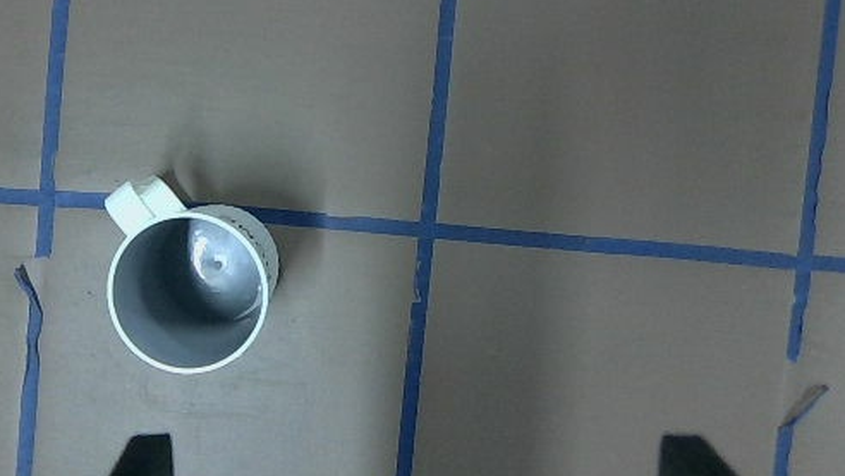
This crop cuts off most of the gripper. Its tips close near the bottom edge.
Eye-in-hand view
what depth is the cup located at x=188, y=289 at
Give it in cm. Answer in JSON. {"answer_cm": 49.9}
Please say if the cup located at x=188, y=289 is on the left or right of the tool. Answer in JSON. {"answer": "left"}
